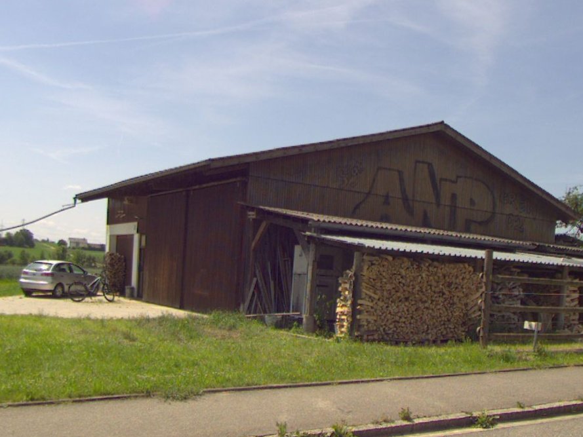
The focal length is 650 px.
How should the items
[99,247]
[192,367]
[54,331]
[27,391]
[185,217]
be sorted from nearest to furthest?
[27,391], [192,367], [54,331], [185,217], [99,247]

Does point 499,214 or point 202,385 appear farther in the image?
point 499,214

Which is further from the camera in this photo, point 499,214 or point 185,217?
point 499,214

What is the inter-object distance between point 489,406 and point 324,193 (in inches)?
569

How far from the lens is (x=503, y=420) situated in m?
7.04

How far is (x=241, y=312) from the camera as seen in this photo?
17.3 metres

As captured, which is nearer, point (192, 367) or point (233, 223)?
point (192, 367)

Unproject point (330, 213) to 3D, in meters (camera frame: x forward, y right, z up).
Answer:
(17.88, 1.08, 0.13)

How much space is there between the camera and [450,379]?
28.3 feet

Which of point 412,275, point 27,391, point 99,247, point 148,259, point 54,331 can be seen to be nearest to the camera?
point 27,391

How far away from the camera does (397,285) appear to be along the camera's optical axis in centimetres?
1515

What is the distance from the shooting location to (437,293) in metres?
15.9

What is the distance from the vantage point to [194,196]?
22289 mm

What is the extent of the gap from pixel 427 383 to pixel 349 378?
104 cm

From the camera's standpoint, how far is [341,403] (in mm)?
6959

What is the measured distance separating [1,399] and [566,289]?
17.1 m

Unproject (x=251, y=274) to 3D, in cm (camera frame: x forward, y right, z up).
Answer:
(1951, -121, -162)

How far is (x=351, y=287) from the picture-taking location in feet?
47.9

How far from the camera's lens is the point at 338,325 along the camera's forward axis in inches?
603

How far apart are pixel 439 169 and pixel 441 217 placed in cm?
174

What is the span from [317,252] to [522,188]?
12.7 meters

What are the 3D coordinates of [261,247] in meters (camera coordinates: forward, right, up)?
(19.95, -0.93, -0.86)

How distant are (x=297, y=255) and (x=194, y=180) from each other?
5825 millimetres
